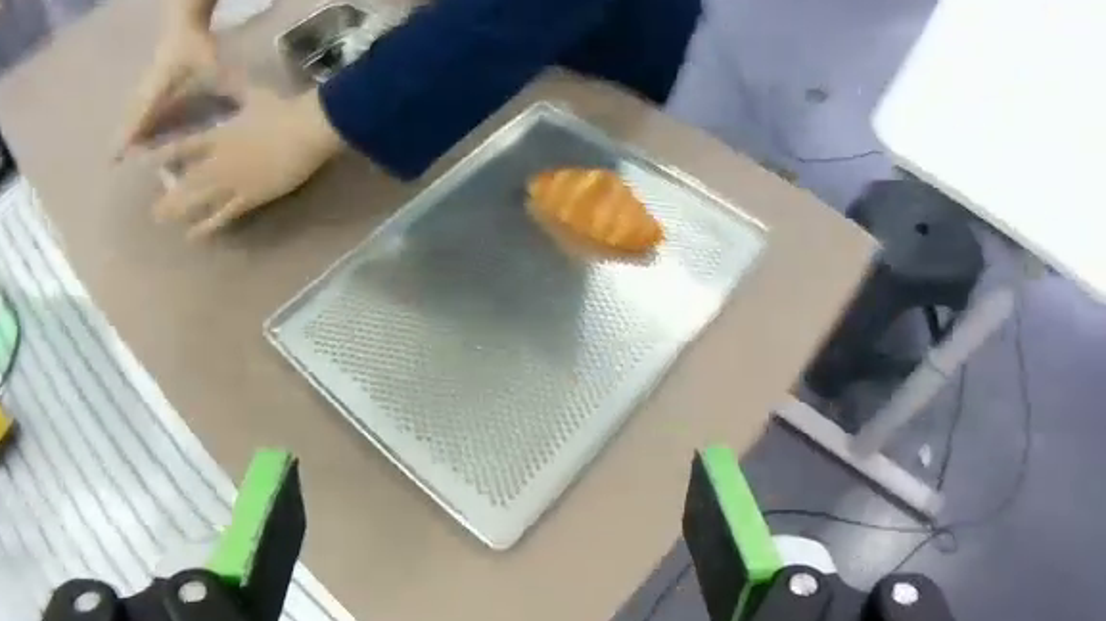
Q1. What width must the gripper clear to close on the croissant @ 593,202?
A1. About 6.9 centimetres across.

Q2. How long is the croissant @ 593,202 in actual size?
A2. About 13.6 centimetres, I think.

Q3. How far into the scene is the tray @ 485,353, counting from the camera?
A3. The depth is 61.2 centimetres.

